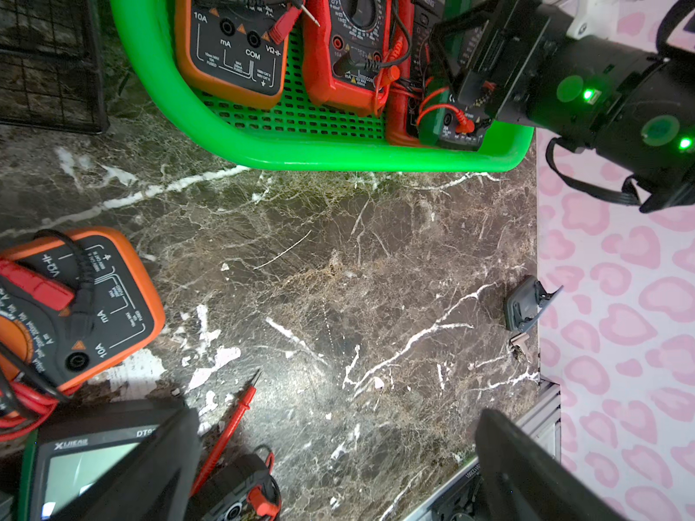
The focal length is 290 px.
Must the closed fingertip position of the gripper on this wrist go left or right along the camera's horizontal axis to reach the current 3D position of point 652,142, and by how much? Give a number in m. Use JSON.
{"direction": "right", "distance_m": 0.175}

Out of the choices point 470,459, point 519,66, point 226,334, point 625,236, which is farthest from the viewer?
point 625,236

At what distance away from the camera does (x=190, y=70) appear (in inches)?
7.40

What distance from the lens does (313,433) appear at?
297 millimetres

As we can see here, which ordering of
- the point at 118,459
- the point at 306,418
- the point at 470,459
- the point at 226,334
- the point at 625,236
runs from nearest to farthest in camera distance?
the point at 118,459, the point at 226,334, the point at 306,418, the point at 470,459, the point at 625,236

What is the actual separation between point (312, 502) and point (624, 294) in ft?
2.05

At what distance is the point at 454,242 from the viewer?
16.46 inches

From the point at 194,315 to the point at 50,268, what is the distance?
0.10 meters

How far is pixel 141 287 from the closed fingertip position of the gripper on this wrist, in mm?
153

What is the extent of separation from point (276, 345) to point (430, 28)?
32.3 cm

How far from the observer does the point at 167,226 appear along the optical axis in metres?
0.22

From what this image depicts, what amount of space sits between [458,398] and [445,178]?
0.30 metres

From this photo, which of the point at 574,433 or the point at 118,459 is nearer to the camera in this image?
the point at 118,459

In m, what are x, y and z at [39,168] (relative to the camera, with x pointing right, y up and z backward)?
(-0.193, 0.054, -0.175)

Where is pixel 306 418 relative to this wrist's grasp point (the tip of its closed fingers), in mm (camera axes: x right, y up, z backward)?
(-39, -98, -197)

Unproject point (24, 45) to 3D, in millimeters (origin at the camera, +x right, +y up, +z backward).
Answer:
(-195, 121, -168)

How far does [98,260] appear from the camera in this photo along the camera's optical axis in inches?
6.40

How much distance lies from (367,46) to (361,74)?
23 millimetres

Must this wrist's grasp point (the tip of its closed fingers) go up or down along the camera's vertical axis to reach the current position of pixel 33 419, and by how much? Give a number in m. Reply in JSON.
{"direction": "down", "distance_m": 0.029}

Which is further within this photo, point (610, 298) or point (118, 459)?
point (610, 298)

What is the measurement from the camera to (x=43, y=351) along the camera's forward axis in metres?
0.15

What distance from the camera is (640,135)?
174 millimetres

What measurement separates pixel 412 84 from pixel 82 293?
29.1cm

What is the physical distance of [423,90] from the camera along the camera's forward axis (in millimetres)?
274

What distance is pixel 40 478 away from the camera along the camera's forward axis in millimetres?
163

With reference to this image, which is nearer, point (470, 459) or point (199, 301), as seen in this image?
point (199, 301)

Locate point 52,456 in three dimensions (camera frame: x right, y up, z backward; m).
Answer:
(-0.174, -0.108, -0.165)
